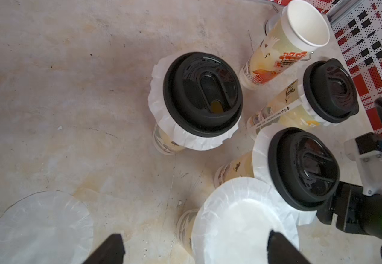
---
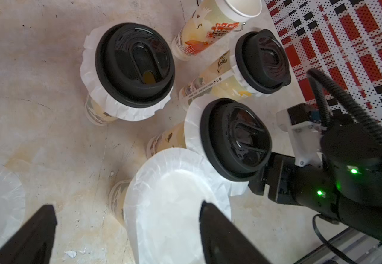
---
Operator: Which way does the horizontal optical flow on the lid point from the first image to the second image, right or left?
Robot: left
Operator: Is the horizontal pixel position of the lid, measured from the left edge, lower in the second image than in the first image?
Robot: yes
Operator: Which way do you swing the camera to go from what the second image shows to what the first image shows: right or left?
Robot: left
